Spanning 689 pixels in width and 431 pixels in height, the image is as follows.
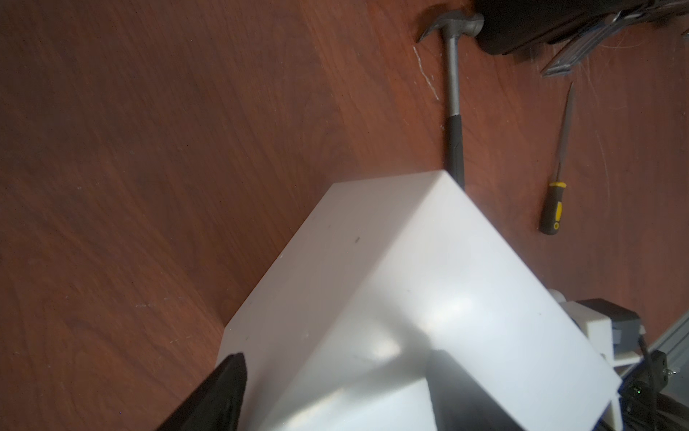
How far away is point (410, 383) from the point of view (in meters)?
0.10

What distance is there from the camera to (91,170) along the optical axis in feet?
0.55

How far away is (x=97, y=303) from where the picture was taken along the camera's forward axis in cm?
17.6

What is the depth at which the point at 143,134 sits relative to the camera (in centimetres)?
17.6

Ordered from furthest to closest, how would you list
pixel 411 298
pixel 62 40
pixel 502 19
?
pixel 502 19 → pixel 62 40 → pixel 411 298

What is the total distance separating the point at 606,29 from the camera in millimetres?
225

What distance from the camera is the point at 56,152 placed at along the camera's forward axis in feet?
0.53

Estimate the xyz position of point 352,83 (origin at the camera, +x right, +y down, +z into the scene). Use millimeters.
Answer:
(7, -112, 223)

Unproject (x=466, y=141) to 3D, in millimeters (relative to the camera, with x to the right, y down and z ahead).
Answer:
(133, -75, 270)

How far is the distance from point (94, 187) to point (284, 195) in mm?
133

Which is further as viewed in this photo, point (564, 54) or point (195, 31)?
point (564, 54)

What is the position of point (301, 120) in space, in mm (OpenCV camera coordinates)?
(-37, -77, 211)

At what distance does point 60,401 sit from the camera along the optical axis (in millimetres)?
175

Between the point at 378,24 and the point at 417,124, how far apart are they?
0.09m

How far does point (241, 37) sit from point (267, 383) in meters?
0.22

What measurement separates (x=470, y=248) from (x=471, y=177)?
201 millimetres

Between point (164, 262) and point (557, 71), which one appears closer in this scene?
point (164, 262)

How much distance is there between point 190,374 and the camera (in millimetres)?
201

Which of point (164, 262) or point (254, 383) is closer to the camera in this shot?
point (254, 383)

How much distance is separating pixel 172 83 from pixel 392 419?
23.7 cm

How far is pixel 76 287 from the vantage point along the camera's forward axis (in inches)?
6.76

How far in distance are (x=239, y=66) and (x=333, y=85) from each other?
77 mm

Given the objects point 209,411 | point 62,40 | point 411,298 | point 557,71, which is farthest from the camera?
point 557,71
